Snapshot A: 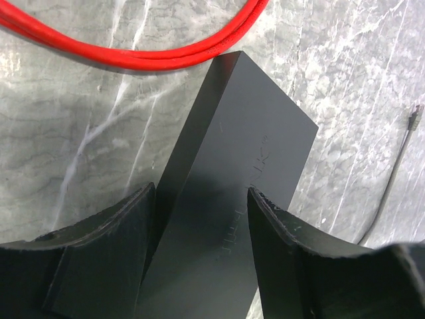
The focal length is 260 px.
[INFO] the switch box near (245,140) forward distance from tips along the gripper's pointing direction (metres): 0.03
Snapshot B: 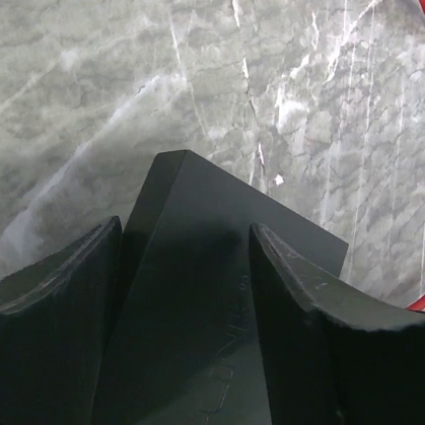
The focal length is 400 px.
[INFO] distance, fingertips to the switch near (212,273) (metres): 0.02
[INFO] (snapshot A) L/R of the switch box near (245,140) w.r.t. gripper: right
